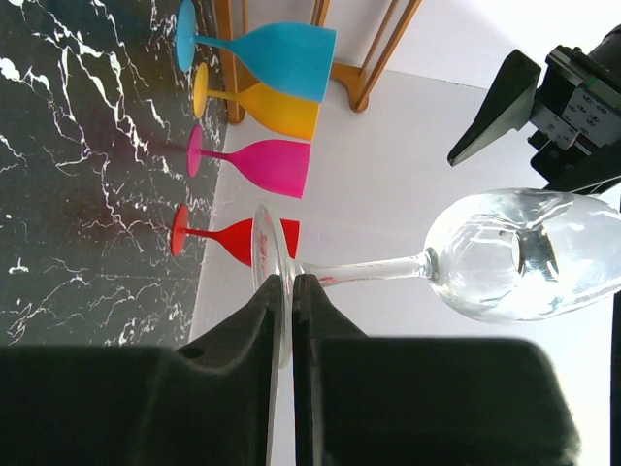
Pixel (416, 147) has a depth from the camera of 878 mm.
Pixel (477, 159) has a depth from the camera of 894 mm.
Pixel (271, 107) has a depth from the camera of 510 mm.
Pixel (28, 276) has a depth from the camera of 215 mm.
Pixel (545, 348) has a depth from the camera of 33 mm.
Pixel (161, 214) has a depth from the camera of 446 mm.
